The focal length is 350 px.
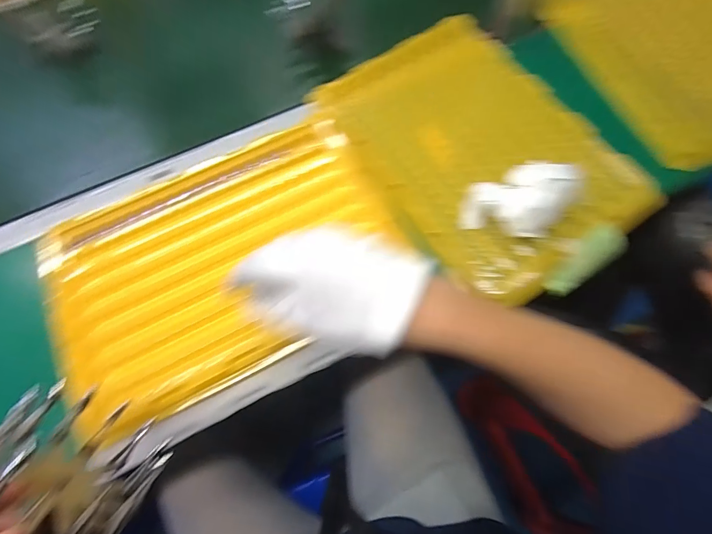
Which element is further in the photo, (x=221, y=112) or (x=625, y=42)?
(x=221, y=112)

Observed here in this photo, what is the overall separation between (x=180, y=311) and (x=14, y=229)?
287 mm

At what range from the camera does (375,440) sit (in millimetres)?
527

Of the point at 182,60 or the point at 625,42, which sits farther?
the point at 182,60

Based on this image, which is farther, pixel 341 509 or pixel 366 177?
pixel 341 509

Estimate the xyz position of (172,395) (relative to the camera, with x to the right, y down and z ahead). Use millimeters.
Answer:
(-174, 122, 334)

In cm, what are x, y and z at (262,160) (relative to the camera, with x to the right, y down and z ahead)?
(-11.6, -13.2, 43.9)

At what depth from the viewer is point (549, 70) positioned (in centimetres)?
48.0

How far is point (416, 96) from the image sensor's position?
465 millimetres

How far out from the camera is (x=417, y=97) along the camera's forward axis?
0.46m

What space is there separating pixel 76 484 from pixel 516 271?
42.6cm

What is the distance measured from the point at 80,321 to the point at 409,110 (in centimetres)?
45.3

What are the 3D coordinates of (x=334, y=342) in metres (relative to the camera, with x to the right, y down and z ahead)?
(-0.023, 0.079, 0.369)

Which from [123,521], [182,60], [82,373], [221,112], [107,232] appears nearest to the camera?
[123,521]

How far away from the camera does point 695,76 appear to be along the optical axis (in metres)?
0.46

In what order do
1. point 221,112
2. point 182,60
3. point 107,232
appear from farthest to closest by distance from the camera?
point 221,112 → point 182,60 → point 107,232

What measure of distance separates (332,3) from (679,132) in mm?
483

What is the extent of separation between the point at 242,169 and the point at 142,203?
123 millimetres

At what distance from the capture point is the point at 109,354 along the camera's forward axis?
1.171 feet

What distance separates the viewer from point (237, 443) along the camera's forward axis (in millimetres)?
802

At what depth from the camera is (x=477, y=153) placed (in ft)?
1.44

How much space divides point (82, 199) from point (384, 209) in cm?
39.2

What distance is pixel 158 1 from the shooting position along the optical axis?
72.5 cm
